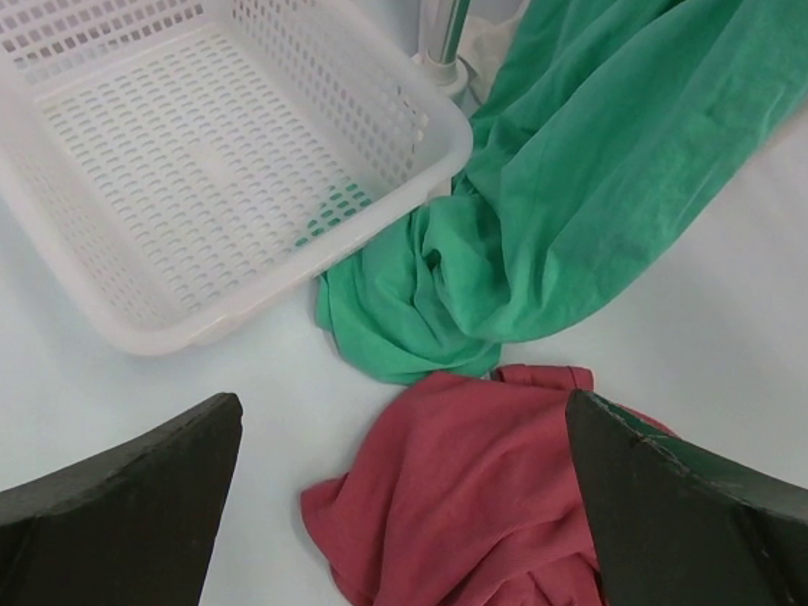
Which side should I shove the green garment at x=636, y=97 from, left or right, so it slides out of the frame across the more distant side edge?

Right.

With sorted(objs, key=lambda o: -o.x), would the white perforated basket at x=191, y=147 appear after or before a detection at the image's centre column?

After.

